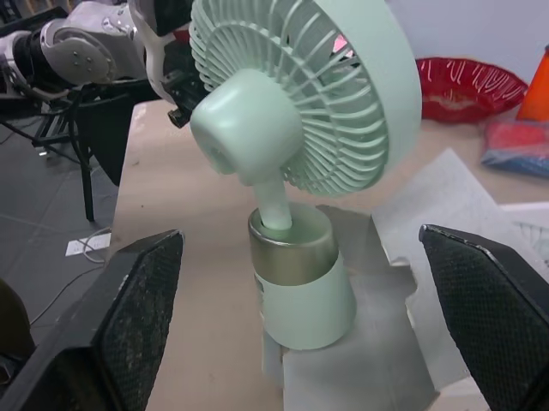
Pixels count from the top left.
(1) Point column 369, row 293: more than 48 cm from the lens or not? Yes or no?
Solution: No
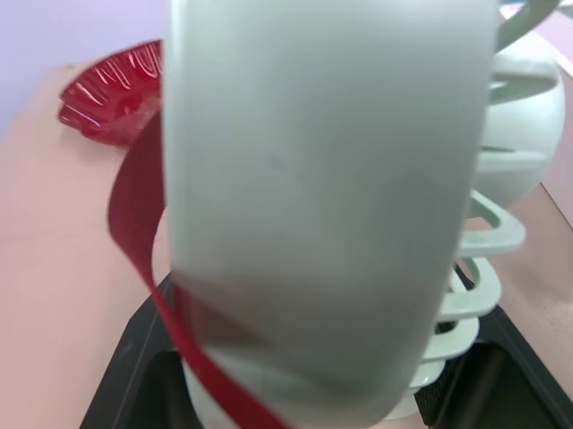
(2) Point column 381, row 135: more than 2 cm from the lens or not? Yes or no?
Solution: Yes
